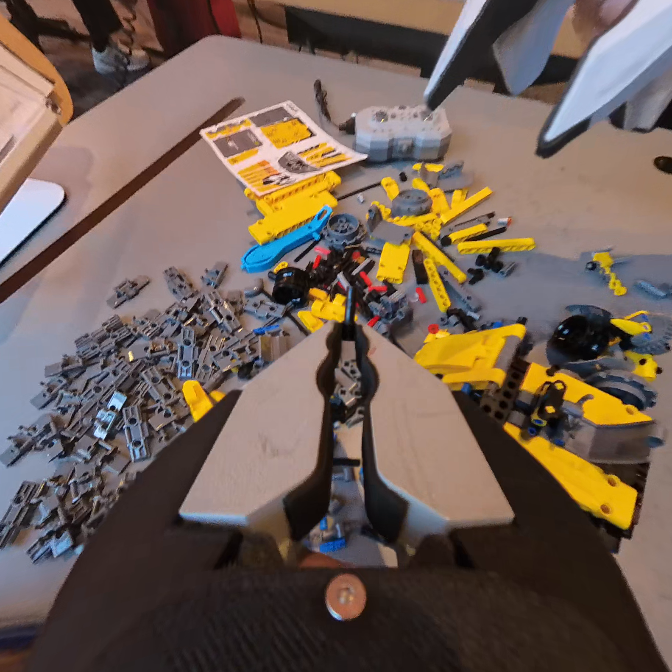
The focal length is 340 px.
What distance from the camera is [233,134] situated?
44.8cm

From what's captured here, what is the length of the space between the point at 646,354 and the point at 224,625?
0.952 feet

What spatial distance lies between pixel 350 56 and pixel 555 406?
63.9 centimetres

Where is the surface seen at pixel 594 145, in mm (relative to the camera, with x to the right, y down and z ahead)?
(307, -223, 408)

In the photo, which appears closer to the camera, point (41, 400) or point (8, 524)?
point (8, 524)

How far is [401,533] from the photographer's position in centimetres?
6.9

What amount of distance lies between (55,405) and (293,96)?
472mm

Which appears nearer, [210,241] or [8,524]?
[8,524]

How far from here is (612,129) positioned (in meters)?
0.423

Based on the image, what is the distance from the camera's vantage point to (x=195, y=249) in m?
0.345

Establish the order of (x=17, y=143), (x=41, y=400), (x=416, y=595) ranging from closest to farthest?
1. (x=416, y=595)
2. (x=41, y=400)
3. (x=17, y=143)

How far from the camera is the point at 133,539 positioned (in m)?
0.060

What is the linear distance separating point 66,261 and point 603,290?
495 mm

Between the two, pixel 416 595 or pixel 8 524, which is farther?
pixel 8 524

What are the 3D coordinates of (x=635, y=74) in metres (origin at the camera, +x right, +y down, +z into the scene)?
(0.090, -0.077, 0.104)

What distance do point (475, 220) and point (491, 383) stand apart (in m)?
0.224

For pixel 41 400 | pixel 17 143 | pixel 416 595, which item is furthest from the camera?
pixel 17 143

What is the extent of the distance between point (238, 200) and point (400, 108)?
209mm

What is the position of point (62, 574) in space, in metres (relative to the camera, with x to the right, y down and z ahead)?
(-0.161, 0.142, 0.200)

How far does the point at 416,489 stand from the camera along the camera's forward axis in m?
0.066

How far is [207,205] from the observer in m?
0.380

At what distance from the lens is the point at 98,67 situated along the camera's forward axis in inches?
79.03

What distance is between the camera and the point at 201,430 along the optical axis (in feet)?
0.271
